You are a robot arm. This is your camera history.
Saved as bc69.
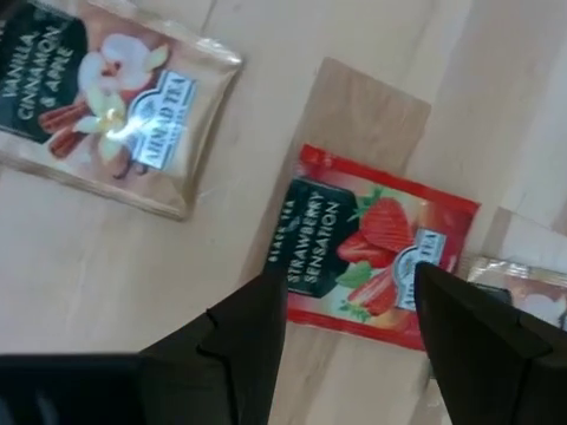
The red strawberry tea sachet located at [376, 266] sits 1.6 inches from the gripper's fingertips.
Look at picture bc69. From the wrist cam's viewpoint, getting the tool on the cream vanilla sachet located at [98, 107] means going up.
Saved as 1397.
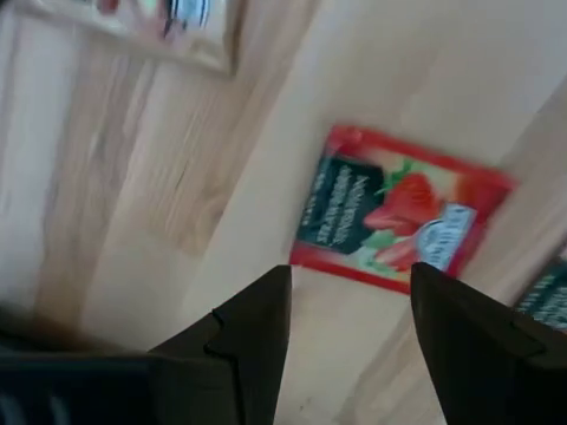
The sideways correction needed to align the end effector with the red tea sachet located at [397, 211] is 0.9 inches to the right.
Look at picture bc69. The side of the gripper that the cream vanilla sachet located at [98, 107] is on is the left.
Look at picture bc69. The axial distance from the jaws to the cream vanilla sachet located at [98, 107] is 1.3 inches.
